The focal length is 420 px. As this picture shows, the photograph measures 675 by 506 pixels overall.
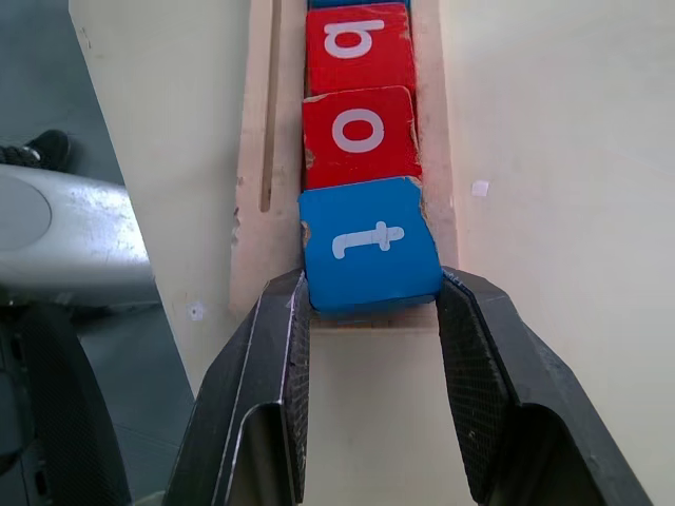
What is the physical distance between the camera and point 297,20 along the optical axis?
5.23 inches

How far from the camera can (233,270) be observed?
113 millimetres

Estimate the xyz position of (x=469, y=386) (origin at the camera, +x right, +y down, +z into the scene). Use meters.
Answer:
(0.024, 0.023, 0.072)

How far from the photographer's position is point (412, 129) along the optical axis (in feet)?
0.38

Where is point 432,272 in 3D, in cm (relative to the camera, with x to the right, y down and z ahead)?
(2.2, 0.4, 9.2)

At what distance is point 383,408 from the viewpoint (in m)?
0.10

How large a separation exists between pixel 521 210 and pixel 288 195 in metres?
0.07

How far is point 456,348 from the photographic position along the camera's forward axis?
81 millimetres

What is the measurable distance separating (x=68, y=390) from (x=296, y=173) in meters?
0.24

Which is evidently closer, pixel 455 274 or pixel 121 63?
pixel 455 274

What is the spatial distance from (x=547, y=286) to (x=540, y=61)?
73 millimetres

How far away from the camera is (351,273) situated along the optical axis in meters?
0.09

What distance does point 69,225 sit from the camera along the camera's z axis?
26.5cm

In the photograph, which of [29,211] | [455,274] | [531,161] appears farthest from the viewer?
[29,211]

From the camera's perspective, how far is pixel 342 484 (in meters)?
0.09

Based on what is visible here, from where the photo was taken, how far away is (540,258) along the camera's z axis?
11.4cm

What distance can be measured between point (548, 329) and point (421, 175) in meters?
0.05

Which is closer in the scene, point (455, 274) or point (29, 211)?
point (455, 274)

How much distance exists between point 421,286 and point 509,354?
3.0 cm

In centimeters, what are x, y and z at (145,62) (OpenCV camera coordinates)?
(-6.3, -6.4, 13.9)

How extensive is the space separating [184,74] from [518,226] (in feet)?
0.38

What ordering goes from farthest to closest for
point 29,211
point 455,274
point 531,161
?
point 29,211, point 531,161, point 455,274
